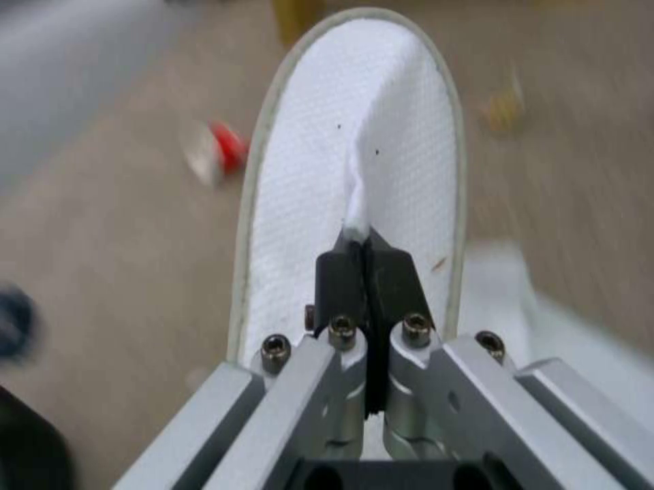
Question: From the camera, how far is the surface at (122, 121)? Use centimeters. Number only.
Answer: 92.4

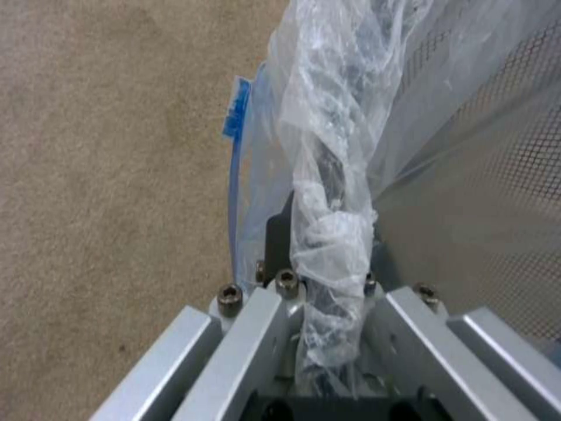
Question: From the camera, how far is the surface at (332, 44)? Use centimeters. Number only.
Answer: 10.8

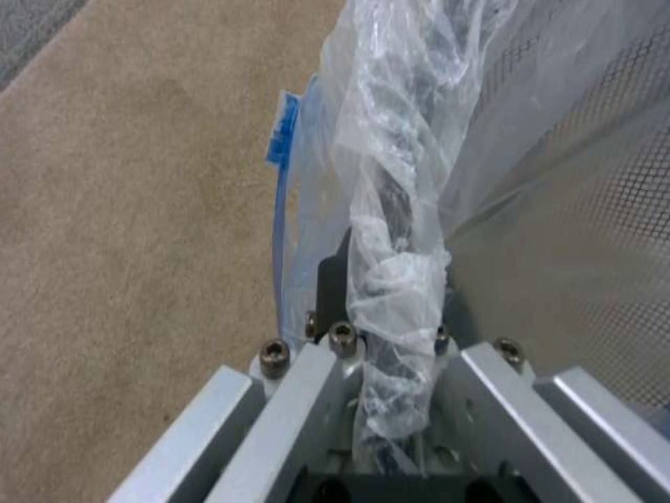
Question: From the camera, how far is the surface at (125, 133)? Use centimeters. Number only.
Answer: 48.1

